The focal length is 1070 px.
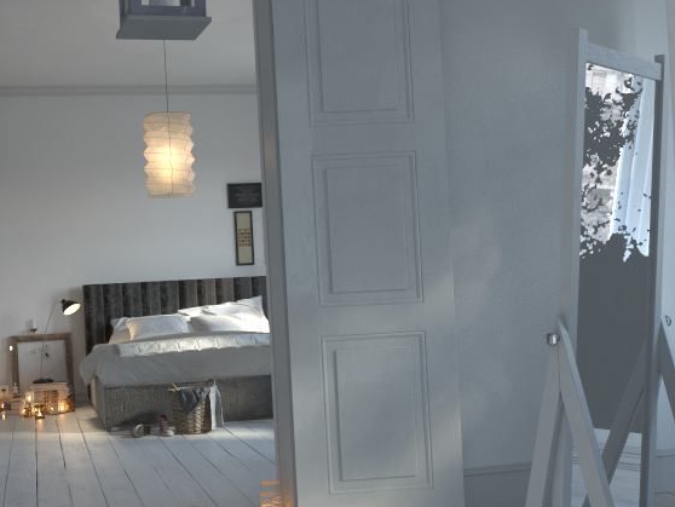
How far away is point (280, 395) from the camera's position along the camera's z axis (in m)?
4.43

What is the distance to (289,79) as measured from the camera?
167 inches

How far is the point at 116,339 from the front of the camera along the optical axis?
897cm

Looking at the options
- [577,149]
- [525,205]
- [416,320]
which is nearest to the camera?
[577,149]

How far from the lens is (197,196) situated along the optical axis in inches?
387

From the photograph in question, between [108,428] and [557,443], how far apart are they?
5.77 metres

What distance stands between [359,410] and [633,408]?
1.79 metres

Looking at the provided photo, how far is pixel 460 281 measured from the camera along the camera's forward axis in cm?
450

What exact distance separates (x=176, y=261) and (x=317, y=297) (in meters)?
5.70

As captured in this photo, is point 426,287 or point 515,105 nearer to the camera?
point 426,287

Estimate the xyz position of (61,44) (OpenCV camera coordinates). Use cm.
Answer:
(-204, -154, 784)

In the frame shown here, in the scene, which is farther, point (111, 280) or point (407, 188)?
point (111, 280)

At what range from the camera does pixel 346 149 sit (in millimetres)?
4265

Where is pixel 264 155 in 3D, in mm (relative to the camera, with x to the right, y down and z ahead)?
(-312, -417, 4560)

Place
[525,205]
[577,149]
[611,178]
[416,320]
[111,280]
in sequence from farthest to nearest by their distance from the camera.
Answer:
[111,280]
[525,205]
[416,320]
[611,178]
[577,149]

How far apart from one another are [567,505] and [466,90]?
2542 mm

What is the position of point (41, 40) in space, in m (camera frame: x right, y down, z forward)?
(-2.14, -1.54, 7.69)

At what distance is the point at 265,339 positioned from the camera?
780 cm

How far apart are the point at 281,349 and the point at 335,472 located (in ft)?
1.78

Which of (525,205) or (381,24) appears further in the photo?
(525,205)

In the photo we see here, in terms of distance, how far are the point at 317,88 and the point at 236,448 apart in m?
2.90

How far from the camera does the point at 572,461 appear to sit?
92.2 inches

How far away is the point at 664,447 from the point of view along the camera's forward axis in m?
4.73
